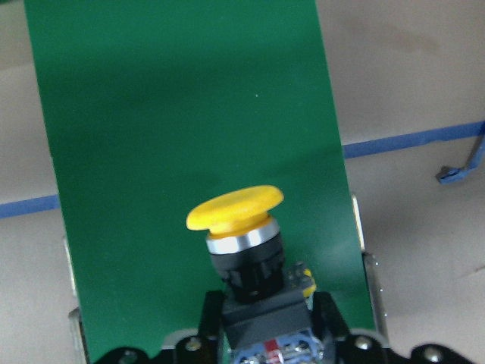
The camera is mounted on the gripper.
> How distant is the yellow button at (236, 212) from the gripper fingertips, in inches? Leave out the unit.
2.1
